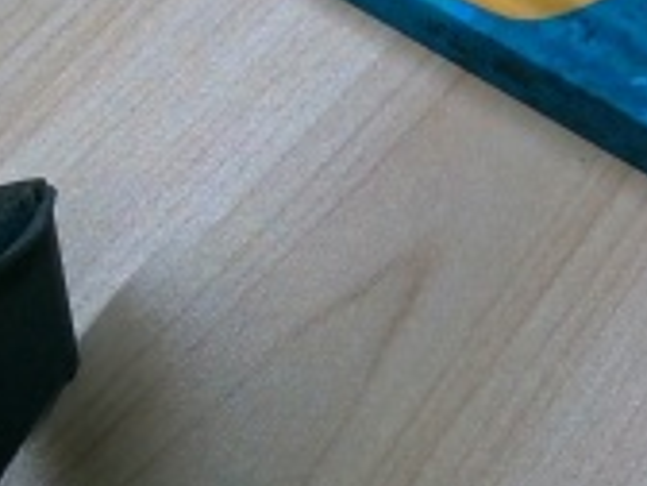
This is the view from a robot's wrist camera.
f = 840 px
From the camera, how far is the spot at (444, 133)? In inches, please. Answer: Approximately 4.2 inches.
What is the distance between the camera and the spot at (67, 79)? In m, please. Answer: Approximately 0.114 meters.
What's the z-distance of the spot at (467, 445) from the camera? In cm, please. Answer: Approximately 9.2 centimeters.
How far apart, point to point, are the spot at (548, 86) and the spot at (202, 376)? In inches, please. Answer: Approximately 2.2 inches.
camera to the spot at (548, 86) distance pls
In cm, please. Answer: Approximately 10.3 centimeters.
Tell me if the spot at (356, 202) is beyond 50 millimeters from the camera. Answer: Yes.
